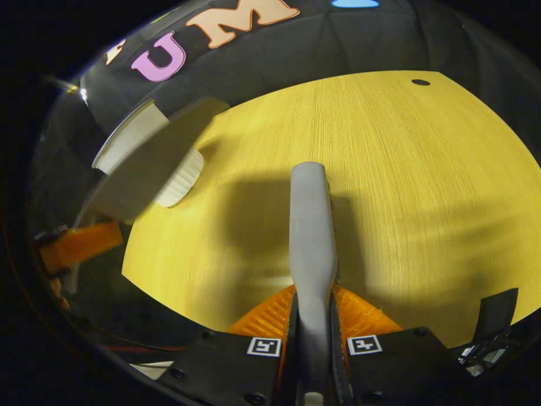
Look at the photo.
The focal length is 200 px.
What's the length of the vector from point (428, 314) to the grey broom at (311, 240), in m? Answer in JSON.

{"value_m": 0.165}

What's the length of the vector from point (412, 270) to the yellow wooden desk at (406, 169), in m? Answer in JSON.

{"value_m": 0.157}

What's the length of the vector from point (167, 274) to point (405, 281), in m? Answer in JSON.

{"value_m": 0.401}

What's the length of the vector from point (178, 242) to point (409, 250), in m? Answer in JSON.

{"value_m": 0.390}

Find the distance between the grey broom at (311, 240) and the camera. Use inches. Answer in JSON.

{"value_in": 4.8}

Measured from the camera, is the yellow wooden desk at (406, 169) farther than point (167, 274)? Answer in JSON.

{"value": false}

